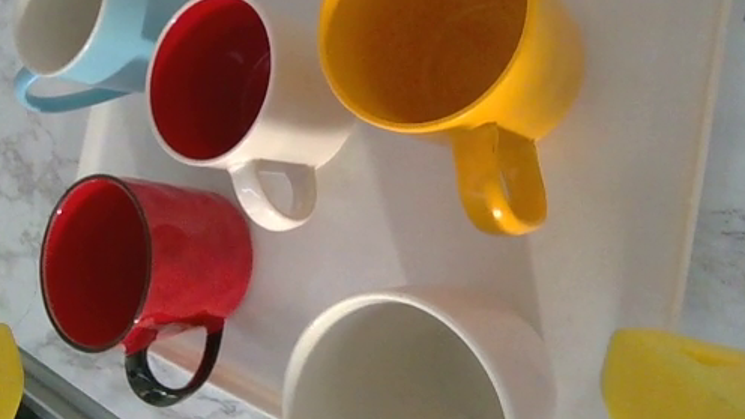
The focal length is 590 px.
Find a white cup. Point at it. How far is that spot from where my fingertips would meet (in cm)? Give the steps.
Where the fingertips would meet: pixel (311, 356), depth ≈ 9.3 cm
White cup: pixel (242, 101), depth ≈ 35.6 cm
Ahead = object depth − fingertip depth = 35.6 − 9.3 = 26.3 cm
Right of the fingertips ≈ -4.0 cm
Down from the fingertips ≈ -5.2 cm
Distance = √(ahead² + right² + down²) = √(26.3² + (-4.0)² + (-5.2)²) = 27.1 cm
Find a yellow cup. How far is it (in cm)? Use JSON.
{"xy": [446, 36], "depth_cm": 29.0}
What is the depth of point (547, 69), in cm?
20.5
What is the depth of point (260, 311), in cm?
34.0
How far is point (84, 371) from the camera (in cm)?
42.0
